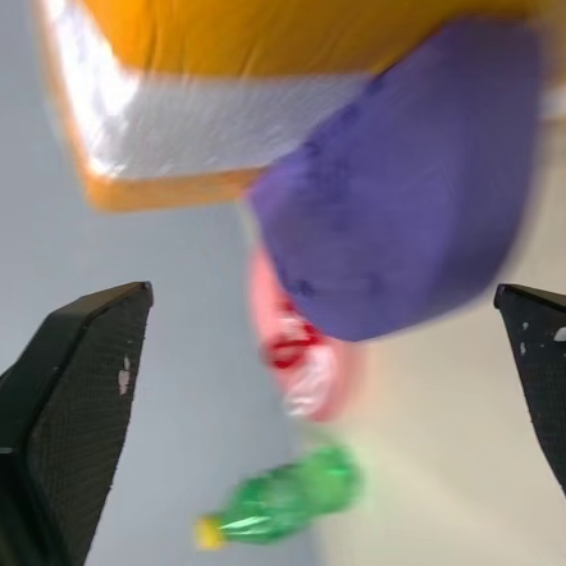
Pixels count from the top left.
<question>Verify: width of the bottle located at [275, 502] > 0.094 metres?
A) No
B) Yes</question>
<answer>A)</answer>
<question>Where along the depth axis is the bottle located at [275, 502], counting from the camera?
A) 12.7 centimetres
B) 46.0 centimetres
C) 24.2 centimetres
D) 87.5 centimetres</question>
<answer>B)</answer>
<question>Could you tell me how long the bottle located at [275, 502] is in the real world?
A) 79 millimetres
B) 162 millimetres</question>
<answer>B)</answer>
